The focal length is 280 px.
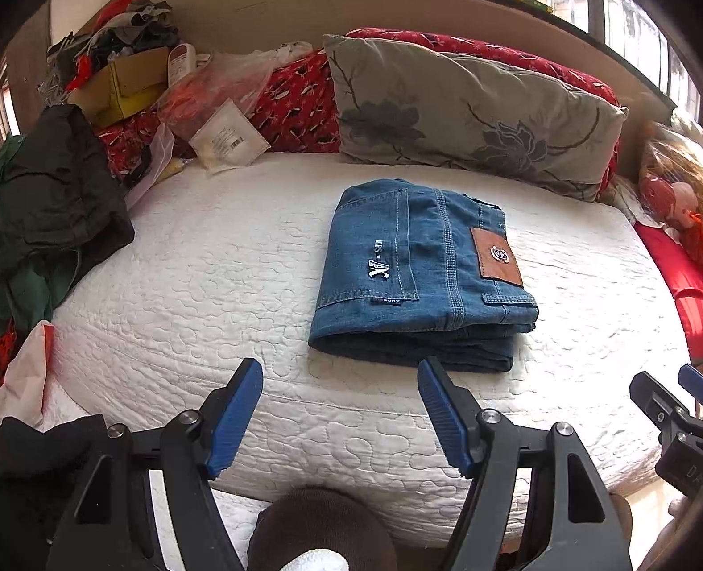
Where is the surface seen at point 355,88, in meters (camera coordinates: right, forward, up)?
(0.011, 0.401, 0.353)

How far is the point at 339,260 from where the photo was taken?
253 mm

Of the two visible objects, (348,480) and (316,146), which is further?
(316,146)

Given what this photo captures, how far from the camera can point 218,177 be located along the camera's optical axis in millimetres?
496

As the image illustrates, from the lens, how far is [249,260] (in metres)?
0.316

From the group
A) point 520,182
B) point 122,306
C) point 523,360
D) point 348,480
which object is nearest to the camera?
point 348,480

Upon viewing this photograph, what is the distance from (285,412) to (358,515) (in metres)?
0.115

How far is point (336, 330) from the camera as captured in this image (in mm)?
212

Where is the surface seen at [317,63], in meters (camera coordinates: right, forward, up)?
(-0.068, 0.455, 0.491)

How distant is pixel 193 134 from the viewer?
54.6 centimetres

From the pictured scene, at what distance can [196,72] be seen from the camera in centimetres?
50.5

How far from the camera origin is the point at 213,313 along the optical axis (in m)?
0.265

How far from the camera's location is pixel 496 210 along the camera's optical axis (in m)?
0.299

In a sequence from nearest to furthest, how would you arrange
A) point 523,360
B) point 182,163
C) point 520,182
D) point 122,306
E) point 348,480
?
point 348,480 → point 523,360 → point 122,306 → point 520,182 → point 182,163

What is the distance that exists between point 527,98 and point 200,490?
614 millimetres

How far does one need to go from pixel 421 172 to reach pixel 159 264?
468mm

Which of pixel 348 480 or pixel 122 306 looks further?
pixel 122 306

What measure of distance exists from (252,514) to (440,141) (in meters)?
0.638

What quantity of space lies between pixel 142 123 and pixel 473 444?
988 mm

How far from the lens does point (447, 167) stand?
19.81 inches

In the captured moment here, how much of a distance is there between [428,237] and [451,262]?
0.033 meters

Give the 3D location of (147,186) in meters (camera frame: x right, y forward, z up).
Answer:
(-0.413, 0.418, 0.205)

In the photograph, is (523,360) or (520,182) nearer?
(523,360)
